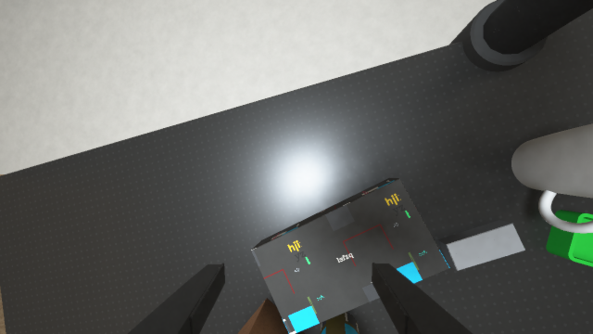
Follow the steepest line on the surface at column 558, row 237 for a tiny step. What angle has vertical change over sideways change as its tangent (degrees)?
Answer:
Around 90 deg
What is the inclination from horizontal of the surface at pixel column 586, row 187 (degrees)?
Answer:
Around 87 deg
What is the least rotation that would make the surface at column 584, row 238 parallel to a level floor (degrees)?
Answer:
Around 0 deg
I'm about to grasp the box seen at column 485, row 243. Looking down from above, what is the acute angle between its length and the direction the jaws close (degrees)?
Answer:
Around 21 deg
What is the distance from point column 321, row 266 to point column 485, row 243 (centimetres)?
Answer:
Around 20.7 cm
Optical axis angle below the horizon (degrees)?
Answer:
Around 81 deg
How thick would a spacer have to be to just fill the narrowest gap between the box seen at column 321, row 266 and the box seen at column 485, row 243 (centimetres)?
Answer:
Around 1.5 cm
